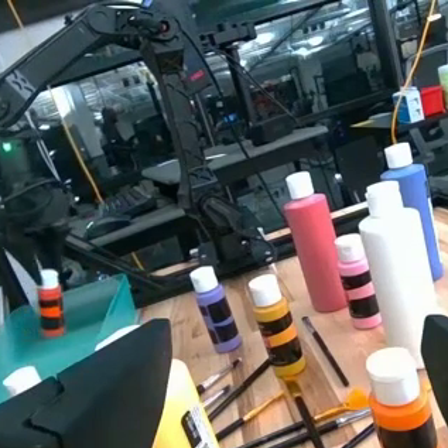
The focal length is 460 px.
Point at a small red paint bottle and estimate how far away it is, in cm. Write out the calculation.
Location: (52, 305)
Edge pixels: (49, 268), (52, 336)
Apparent size = sqrt((52 - 49)^2 + (336 - 268)^2) = 68 px
Actual size: about 10.1 cm
Depth = focal length * actual size / apparent size = 460 * 10.1 / 68 = 68.3 cm
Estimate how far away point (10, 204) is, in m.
0.599
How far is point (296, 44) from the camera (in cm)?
324.9
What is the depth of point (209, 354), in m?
0.542
